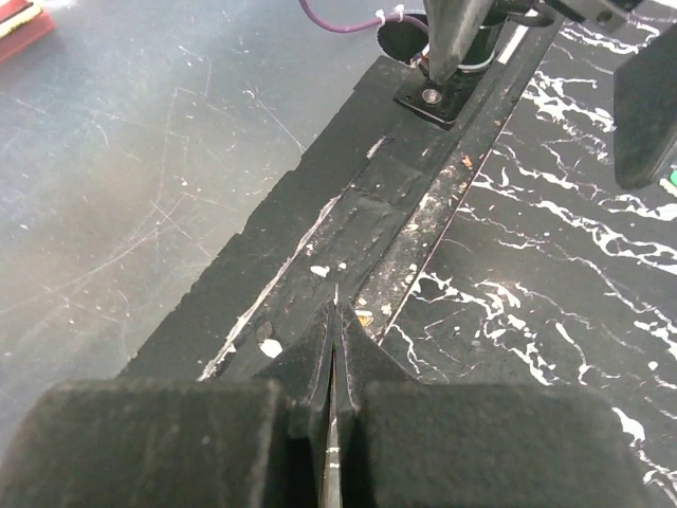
What's the depth to the spot at x=231, y=84? In centimetres, please. Leave out the unit.
44.1

Which one is closer up, the spot at x=18, y=292 or the spot at x=614, y=28?
spot at x=614, y=28

Roughly how far is the spot at x=231, y=84 from the spot at x=241, y=58 in the actual scene? In centimetres, please. Leave out the unit.
4.0

Which one is deeper in the image, the spot at x=456, y=341 or the spot at x=241, y=58?
spot at x=241, y=58

The spot at x=225, y=29 — depth? In centimetres, please. Leave out the unit.
47.8

